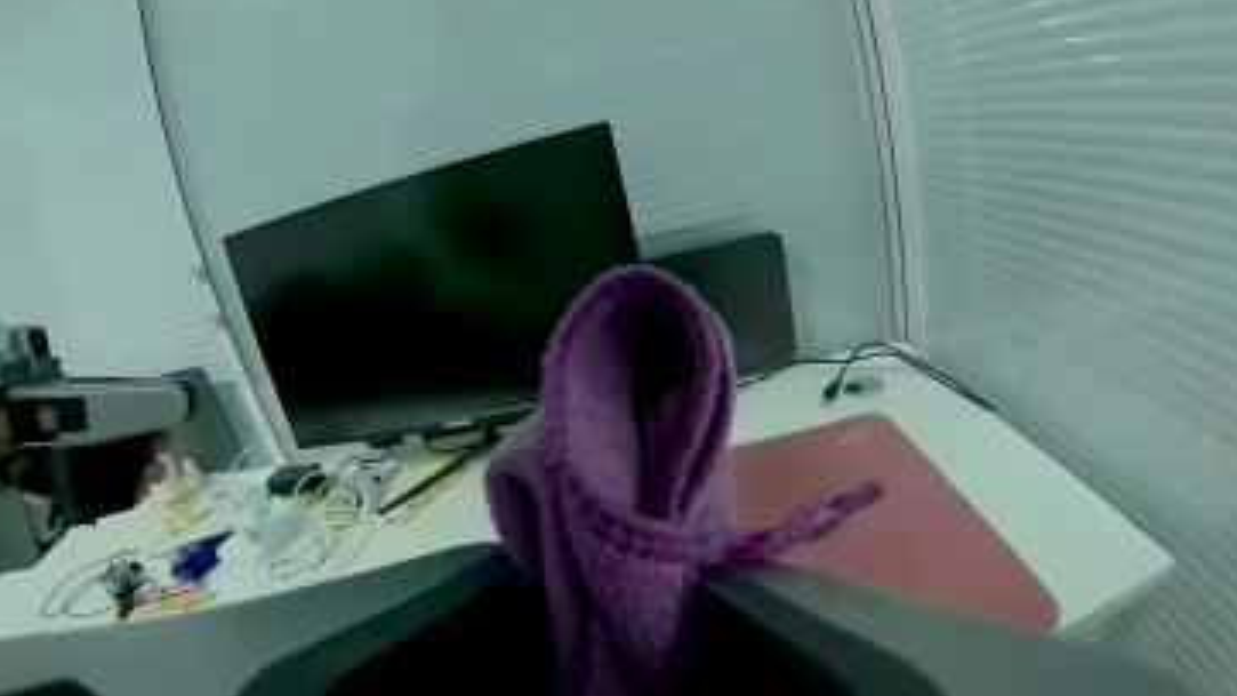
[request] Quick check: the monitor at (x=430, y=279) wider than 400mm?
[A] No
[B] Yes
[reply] A
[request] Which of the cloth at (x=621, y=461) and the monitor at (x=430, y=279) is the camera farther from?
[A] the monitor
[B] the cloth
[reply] A
